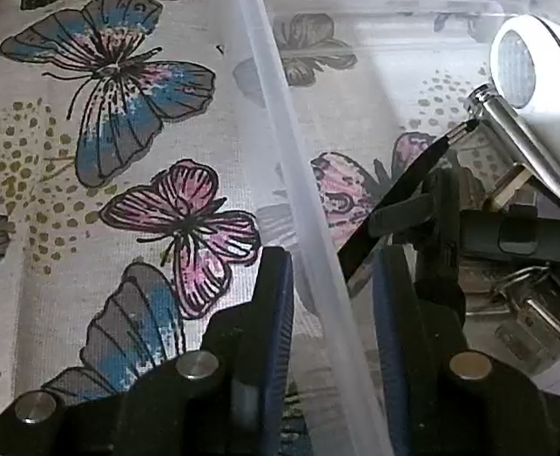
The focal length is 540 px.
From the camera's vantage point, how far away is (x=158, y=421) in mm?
72

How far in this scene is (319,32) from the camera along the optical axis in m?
0.22

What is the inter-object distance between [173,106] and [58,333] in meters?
0.09

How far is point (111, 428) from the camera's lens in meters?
0.08

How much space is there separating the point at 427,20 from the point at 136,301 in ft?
0.60

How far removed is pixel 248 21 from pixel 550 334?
0.396 feet

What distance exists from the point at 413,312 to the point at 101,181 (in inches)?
4.81

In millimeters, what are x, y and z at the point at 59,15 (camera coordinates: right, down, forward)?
(-100, -89, 209)

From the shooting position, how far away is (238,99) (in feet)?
0.63

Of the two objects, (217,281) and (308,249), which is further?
(217,281)

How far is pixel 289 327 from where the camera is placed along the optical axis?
0.330 ft

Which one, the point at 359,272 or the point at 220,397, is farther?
the point at 359,272

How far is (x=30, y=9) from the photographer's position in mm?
217

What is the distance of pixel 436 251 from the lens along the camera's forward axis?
0.16m

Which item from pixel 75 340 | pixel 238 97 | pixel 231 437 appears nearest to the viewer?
pixel 231 437

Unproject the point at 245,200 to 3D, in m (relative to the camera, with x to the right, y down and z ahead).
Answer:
(-0.012, -0.009, 0.177)

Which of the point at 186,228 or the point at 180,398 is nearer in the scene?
the point at 180,398

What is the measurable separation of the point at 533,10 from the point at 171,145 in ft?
0.58

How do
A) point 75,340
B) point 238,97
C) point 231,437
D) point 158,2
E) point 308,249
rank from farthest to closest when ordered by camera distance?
point 158,2
point 238,97
point 75,340
point 308,249
point 231,437

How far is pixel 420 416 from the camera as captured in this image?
2.87 inches

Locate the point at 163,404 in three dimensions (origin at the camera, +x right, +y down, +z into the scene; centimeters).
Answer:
(-1.7, 2.6, 7.5)

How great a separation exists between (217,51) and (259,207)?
7.8 cm

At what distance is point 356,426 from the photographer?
0.08m
